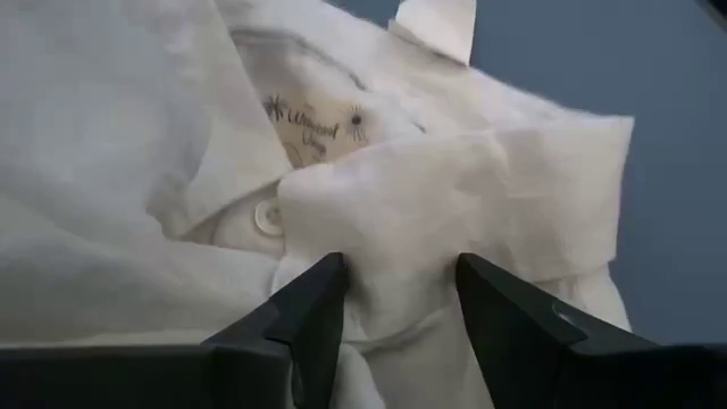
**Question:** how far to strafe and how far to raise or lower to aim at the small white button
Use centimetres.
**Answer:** 4.3 to the left and 0.9 up

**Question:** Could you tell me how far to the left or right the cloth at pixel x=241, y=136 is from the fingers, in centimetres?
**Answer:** 5.5 to the left

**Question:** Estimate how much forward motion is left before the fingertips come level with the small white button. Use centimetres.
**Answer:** 1.8

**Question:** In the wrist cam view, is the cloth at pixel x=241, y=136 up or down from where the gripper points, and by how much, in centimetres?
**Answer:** 3.4 up

